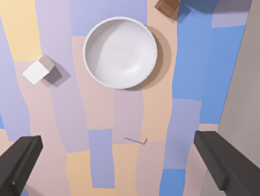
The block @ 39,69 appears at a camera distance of 10.9 in.
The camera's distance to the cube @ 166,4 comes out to 9.9 in.
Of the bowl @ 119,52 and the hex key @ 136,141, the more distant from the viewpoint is the hex key.
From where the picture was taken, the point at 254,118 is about 57.0 in away.
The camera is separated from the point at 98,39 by 11.1 in.
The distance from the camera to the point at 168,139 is 15.6 in.
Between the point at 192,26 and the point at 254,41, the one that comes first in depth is the point at 192,26.
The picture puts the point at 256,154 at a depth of 64.0 in.
